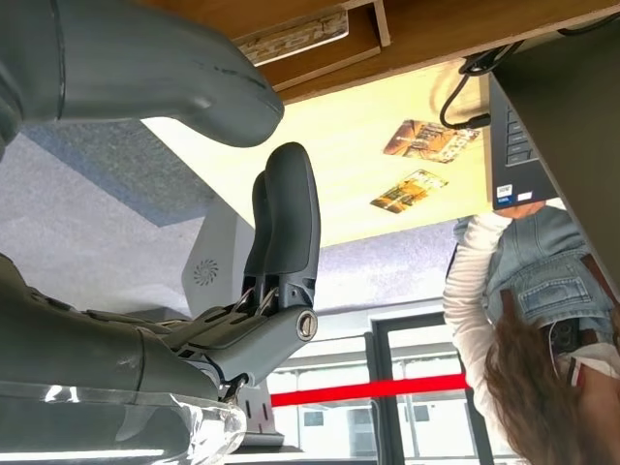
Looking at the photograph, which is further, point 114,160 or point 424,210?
point 114,160

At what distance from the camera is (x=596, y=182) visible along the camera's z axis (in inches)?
8.33

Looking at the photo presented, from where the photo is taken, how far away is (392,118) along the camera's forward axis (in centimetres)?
40.5

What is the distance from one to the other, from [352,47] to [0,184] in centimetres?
211.1

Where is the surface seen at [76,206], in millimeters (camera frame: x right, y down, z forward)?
(-1140, -125, 1944)

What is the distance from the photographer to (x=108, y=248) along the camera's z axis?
7.758ft

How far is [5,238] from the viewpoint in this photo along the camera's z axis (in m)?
2.207

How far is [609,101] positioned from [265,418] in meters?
1.221

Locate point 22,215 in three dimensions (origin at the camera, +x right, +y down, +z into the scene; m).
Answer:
(-1.454, -0.086, 1.994)

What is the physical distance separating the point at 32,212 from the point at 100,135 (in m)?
0.797

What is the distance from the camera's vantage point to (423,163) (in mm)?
469

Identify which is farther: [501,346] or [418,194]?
[501,346]

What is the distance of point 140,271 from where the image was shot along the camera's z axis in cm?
270.4

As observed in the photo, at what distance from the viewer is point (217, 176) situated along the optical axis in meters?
0.458

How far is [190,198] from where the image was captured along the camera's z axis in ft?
6.404

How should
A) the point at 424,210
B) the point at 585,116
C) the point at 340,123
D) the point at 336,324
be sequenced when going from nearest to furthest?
the point at 585,116
the point at 340,123
the point at 424,210
the point at 336,324

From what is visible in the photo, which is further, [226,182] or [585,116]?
[226,182]

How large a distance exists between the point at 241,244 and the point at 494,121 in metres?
1.133

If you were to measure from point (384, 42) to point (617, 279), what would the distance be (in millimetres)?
132

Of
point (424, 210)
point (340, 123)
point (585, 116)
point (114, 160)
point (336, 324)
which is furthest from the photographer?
point (336, 324)

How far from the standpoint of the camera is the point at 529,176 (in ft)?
1.586

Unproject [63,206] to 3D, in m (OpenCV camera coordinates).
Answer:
(-1.201, -0.125, 1.938)

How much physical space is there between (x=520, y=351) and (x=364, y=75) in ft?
2.212
